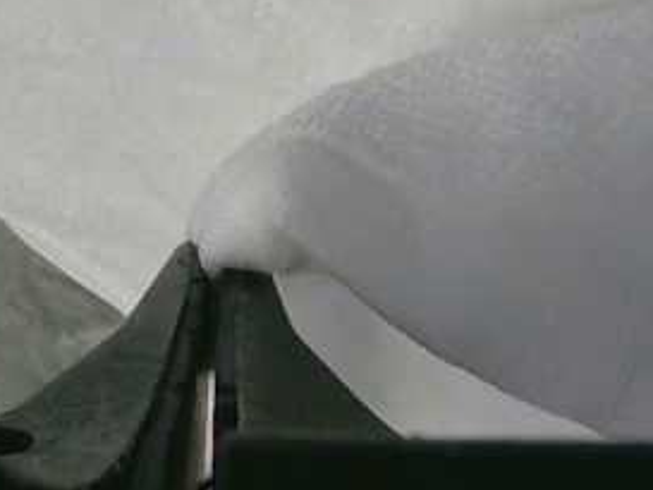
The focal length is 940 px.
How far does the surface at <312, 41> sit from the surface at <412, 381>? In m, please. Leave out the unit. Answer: 0.081
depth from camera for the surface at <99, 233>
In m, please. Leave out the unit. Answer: 0.222
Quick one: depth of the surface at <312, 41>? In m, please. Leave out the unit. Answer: 0.167
